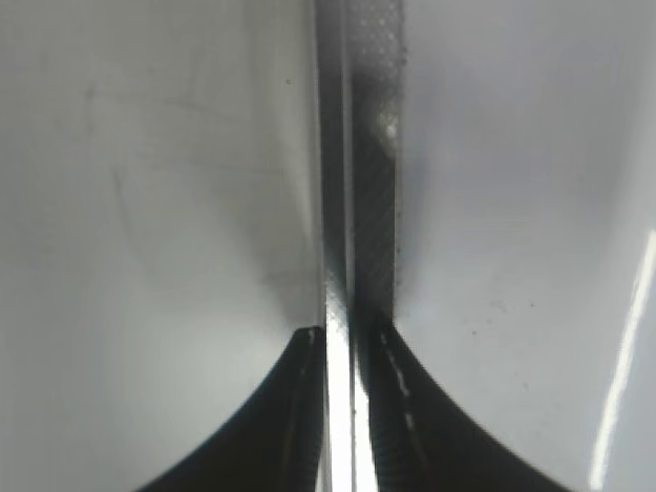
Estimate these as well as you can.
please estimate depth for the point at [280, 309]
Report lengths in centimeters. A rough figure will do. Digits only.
12
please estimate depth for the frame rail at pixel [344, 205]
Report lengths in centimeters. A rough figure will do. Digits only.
11
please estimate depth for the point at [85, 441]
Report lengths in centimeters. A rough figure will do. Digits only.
13
